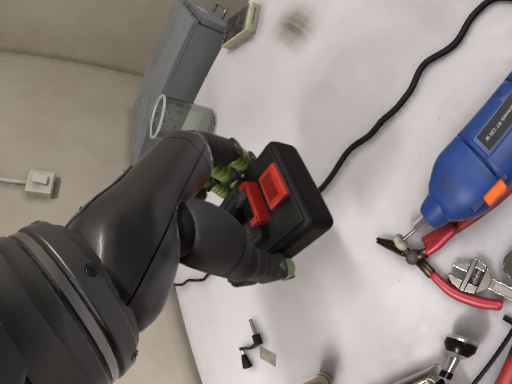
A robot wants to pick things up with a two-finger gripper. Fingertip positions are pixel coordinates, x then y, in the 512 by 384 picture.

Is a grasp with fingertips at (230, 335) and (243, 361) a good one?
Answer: No

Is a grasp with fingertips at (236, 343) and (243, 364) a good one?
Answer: No

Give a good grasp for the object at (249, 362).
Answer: [[247, 314], [255, 371]]

